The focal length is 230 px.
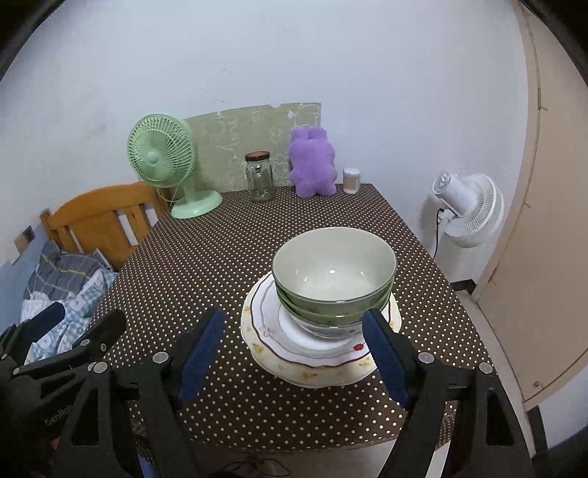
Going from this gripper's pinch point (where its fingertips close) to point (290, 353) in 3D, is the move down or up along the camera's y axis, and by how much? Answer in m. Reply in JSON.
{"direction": "down", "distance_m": 0.073}

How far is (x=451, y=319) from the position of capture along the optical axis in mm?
282

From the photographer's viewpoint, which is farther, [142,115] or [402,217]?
[402,217]

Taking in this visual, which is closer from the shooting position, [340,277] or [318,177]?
[340,277]

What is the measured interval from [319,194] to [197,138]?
0.438 metres

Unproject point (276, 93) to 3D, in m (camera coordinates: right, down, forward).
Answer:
(-0.046, -0.474, 0.562)

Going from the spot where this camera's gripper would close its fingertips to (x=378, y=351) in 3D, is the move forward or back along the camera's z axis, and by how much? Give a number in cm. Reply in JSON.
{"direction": "back", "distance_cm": 3.6}

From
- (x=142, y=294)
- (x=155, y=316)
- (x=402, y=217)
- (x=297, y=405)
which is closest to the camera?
(x=297, y=405)

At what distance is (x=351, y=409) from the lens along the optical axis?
20.6cm

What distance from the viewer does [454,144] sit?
640 mm

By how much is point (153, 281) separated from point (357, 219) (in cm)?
48.6

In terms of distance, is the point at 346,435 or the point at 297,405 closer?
the point at 346,435

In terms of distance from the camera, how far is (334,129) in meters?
0.638

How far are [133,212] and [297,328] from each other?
0.823 meters

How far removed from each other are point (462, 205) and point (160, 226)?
3.140ft

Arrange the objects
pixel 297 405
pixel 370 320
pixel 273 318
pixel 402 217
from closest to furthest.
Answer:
pixel 370 320 → pixel 297 405 → pixel 273 318 → pixel 402 217

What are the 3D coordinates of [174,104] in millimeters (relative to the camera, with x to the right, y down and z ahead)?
(-379, -474, 544)

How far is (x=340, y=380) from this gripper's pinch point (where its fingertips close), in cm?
13.1

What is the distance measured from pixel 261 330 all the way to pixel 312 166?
0.494 meters

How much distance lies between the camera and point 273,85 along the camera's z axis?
54.4 centimetres

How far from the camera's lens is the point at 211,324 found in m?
0.100

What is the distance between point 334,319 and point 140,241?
3.064 feet

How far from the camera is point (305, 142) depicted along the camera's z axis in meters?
0.606

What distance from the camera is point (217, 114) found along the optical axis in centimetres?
58.8

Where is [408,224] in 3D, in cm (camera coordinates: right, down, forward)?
(48.9, -11.1, 85.7)

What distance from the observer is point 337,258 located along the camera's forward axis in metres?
0.269

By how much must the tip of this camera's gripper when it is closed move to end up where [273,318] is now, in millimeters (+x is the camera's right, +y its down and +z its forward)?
(-25, 49, 152)
